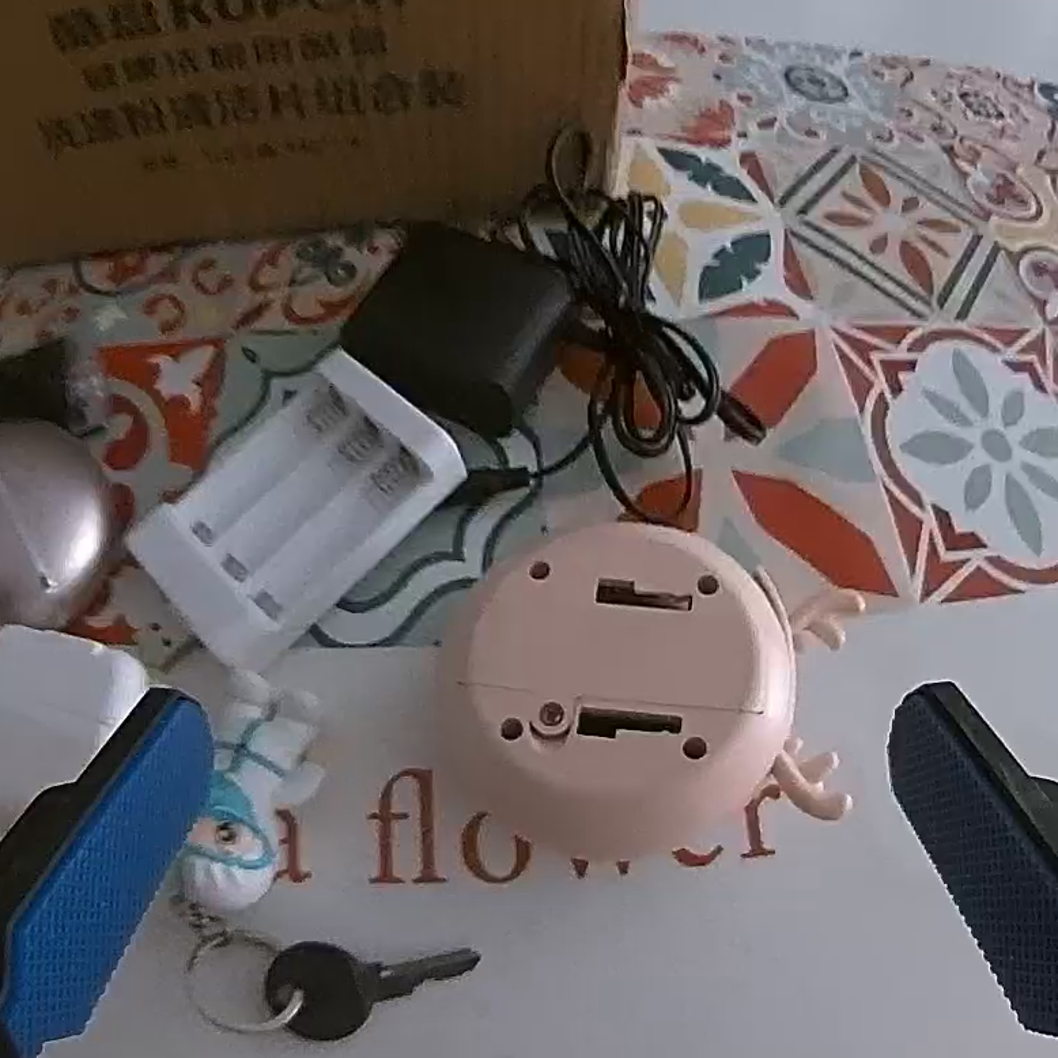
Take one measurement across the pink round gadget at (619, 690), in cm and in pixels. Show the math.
Physical size ≈ 6.6 cm
Endpoints: (443, 678), (794, 702)
Size in pixels = sqrt((794 - 443)^2 + (702 - 678)^2) = 352 px
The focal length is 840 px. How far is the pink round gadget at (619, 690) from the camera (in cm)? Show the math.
Distance from the camera = focal length * physical size / size in pixels = 840 * 6.6 / 352 = 15.8 cm
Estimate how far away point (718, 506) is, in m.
0.212
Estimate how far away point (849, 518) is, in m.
0.211
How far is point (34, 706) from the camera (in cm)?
14.5
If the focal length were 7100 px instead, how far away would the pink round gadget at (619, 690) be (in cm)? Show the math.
Distance from the camera = focal length * physical size / size in pixels = 7100 * 6.6 / 352 = 133.1 cm
